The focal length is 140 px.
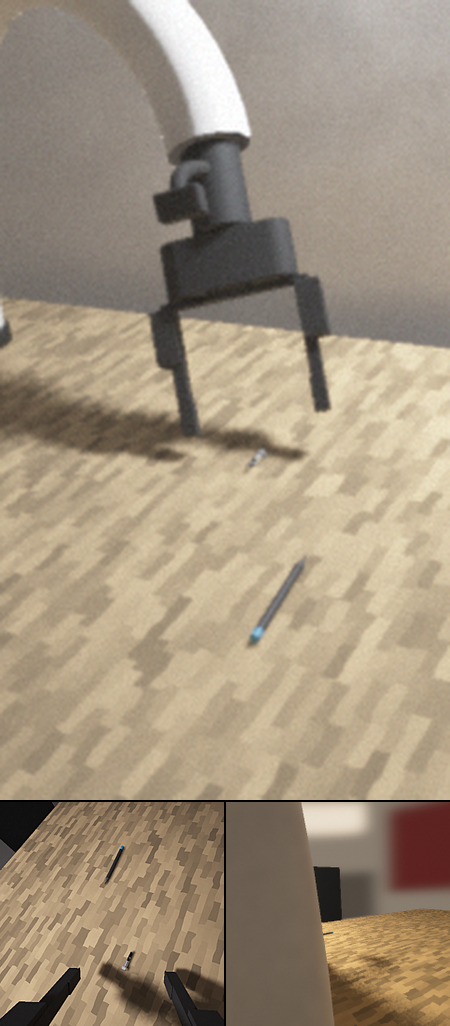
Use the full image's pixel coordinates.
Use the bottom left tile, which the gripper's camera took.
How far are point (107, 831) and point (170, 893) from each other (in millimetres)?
218

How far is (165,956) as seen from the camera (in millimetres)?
185

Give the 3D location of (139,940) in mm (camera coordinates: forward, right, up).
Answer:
(207, 45, -41)

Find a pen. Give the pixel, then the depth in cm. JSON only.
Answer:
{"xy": [114, 864], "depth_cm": 28.0}

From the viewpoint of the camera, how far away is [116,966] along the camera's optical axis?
0.200 metres

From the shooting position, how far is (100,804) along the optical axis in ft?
1.292

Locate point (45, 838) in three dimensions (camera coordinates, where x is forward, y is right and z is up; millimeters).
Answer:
(396, -162, 189)

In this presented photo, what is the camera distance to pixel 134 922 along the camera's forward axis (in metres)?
0.221

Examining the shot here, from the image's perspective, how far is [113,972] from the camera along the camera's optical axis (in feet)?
0.647

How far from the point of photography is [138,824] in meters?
0.321

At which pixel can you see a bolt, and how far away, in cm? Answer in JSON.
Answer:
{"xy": [127, 961], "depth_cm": 19.2}

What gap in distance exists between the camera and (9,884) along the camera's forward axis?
0.354 metres

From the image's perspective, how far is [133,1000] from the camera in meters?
0.174

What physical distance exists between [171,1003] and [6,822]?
66.42 inches
